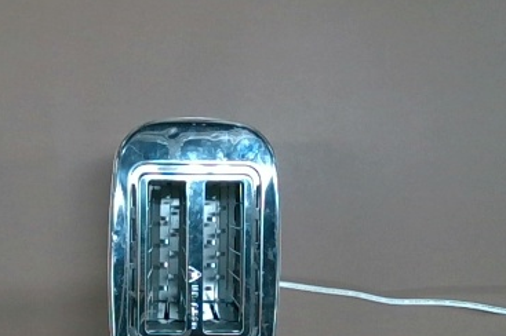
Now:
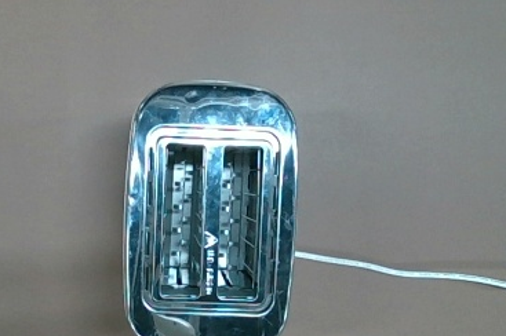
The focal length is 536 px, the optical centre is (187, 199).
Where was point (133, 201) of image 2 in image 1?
[116, 238]
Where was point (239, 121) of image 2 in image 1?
[219, 156]
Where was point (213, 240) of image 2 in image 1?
[196, 274]
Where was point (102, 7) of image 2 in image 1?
[87, 47]
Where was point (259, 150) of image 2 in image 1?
[241, 184]
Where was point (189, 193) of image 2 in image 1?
[176, 227]
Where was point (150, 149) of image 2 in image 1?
[133, 186]
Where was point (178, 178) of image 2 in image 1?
[164, 212]
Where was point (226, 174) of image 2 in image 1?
[211, 207]
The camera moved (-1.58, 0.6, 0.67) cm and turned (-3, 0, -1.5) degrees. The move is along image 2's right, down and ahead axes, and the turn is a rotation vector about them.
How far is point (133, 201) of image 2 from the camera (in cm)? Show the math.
Same point in image 1: (116, 238)
Lens distortion: small
With the camera's turn undone = (116, 238) rotated by (3, 0, 1.5) degrees = (116, 208)
Disparity in x = 116 - 133 = -17 px
Pixels from centre = 116 - 187 = -71 px
Depth = (focal length · move right - pixels from centre · move ahead) / disparity = (536 · (-1.58) - (-71) · 0.67) / (-17) = (-846.88 - (-47.57)) / (-17) = -799.31 / (-17) = 47.0 cm
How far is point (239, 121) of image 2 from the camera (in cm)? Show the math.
Same point in image 1: (219, 156)
Lens distortion: small
With the camera's turn undone = (219, 156) rotated by (3, 0, 1.5) degrees = (221, 128)
Disparity in x = 221 - 239 = -18 px
Pixels from centre = 221 - 187 = 34 px
Depth = (focal length · move right - pixels from centre · move ahead) / disparity = (536 · (-1.58) - 34 · 0.67) / (-18) = (-846.88 - 22.78) / (-18) = -869.66 / (-18) = 48.3 cm
